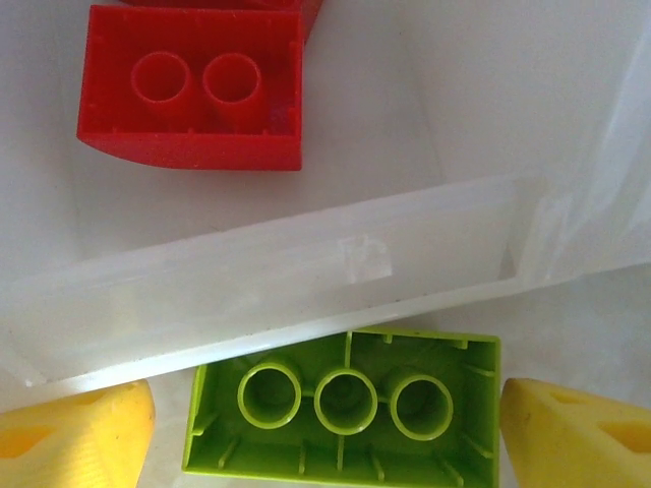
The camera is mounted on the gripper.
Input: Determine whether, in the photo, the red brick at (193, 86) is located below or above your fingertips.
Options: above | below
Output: above
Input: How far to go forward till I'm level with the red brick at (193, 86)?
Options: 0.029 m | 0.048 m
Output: 0.029 m
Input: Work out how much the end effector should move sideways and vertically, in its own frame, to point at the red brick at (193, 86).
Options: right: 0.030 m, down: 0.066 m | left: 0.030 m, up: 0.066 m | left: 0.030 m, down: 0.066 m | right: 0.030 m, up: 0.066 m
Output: left: 0.030 m, up: 0.066 m
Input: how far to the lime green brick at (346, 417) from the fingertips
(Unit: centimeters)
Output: 0.8 cm.
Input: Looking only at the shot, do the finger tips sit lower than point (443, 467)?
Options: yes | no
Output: no
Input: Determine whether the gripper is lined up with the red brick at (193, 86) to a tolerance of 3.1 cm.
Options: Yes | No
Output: No
